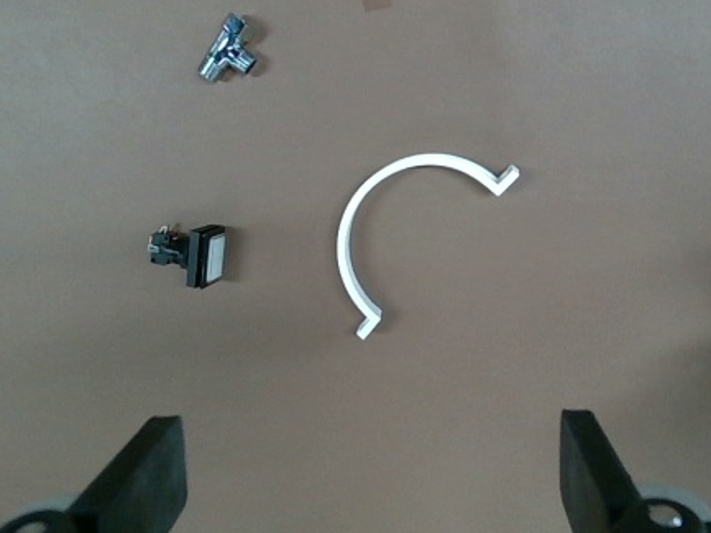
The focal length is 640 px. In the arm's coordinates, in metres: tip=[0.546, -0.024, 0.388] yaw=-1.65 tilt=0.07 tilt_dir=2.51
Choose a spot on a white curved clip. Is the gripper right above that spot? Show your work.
White curved clip: at (422, 161)
Going straight down, the gripper lands at: (420, 191)
Gap right in the picture: about 0.002 m
Gap up in the picture: about 0.026 m
Picture right, in the arm's axes = (cos(yaw), sin(yaw)) = (cos(-1.65), sin(-1.65)) = (-0.079, -0.997)
Picture up, in the arm's axes = (-sin(yaw), cos(yaw)) = (0.997, -0.079)
Move = gap right * picture right + gap up * picture up = 0.002 * (-0.079, -0.997) + 0.026 * (0.997, -0.079) = (0.026, -0.004) m
Goal = tip + move = (0.546, -0.024) + (0.026, -0.004) = (0.572, -0.028) m
Distance to move = sqrt(0.026^2 + (-0.004)^2) = 0.026 m
Lined up (within 0.02 m)? 0.026 >= 0.02, so no
